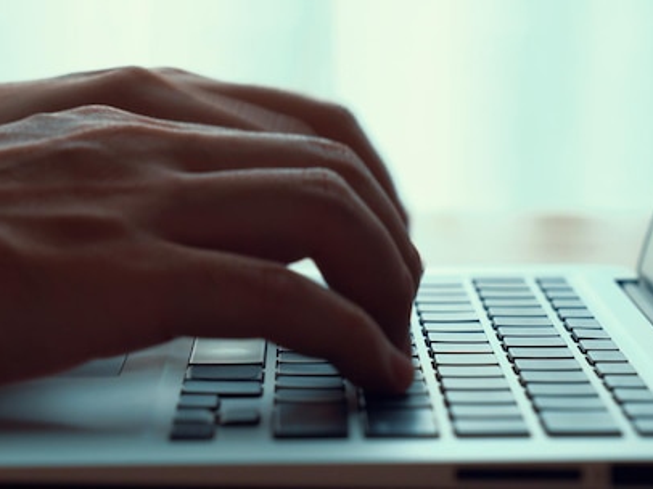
**Question:** What's the length of the vector from the keyboard key at (309, 420) to the laptop keyboard at (460, 383)? A rough figure will do. Reply in plain English.
**Answer:** 2 in

**Question:** Along the viewing direction, how far away is point (232, 187)? A rough figure will do. Reply in plain English.
**Answer:** Looks like 17 in.

**Question:** Roughly how far is point (232, 187) from point (185, 152) in the actual scene? A rough figure will do. Reply in plain English.
**Answer:** About 1 in, straight-line.

**Question:** Let me know the depth of the keyboard key at (309, 420). A rough figure will do. Reply in plain English.
**Answer:** Approximately 16 in.

